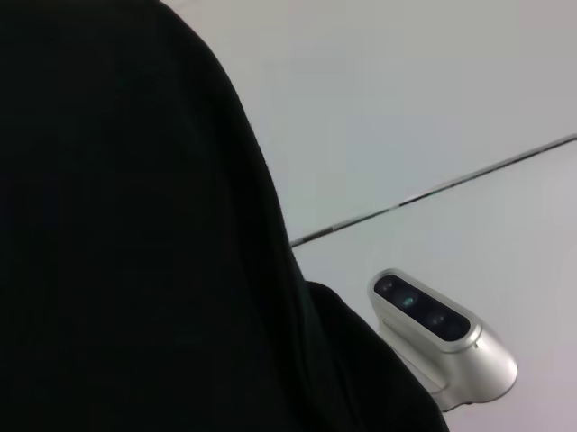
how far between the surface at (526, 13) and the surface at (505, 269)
Close to 0.327 meters.

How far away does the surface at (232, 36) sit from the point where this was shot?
Looks like 0.758 meters.

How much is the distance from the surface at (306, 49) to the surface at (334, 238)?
About 0.259 meters.

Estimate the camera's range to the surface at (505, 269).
I'd estimate 0.670 meters.

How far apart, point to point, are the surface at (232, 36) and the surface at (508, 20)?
It comes to 0.361 meters.

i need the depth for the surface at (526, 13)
The surface at (526, 13) sits about 0.703 meters away.

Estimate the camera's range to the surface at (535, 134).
Maybe 0.684 meters.

